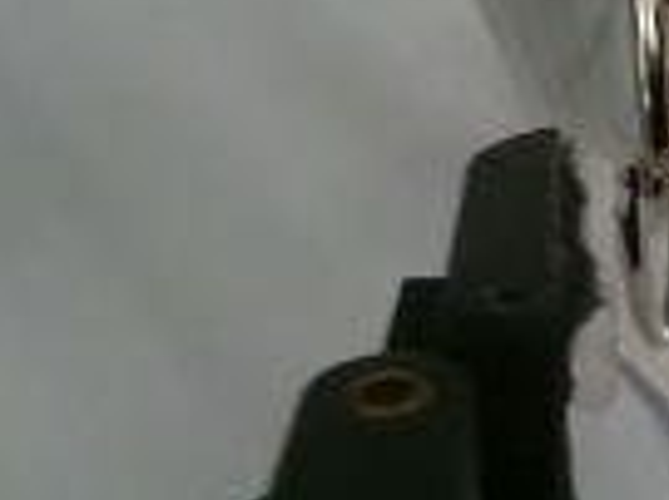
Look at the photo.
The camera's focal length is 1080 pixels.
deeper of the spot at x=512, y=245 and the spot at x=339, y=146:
The spot at x=339, y=146.
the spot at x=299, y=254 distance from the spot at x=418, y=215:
1.2 inches.
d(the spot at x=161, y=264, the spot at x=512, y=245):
8.3 inches.
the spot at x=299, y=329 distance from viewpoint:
10.8 inches.
